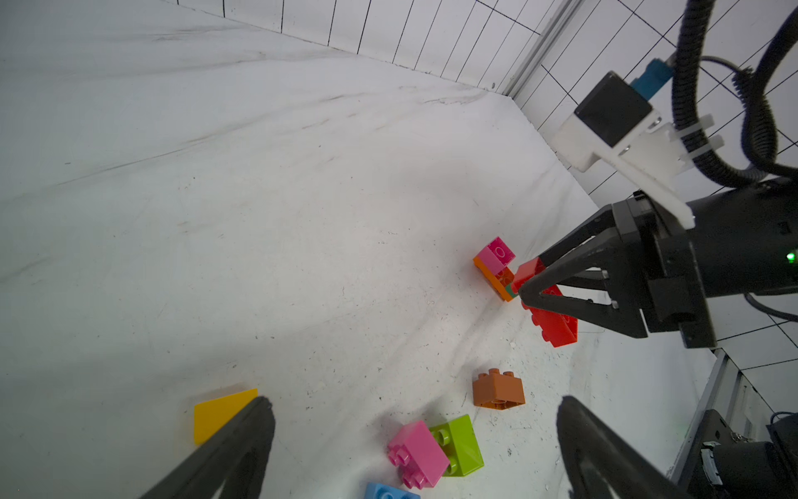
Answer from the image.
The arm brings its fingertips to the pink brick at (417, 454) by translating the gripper zero inches right, four inches down and two inches forward.
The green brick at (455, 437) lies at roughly eight inches from the camera.
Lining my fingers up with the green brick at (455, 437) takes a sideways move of one inch right.
